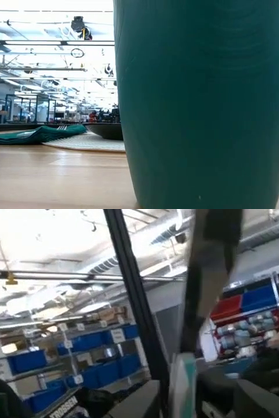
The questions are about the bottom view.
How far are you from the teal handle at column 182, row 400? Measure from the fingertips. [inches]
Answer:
About 0.3 inches from the teal handle at column 182, row 400.
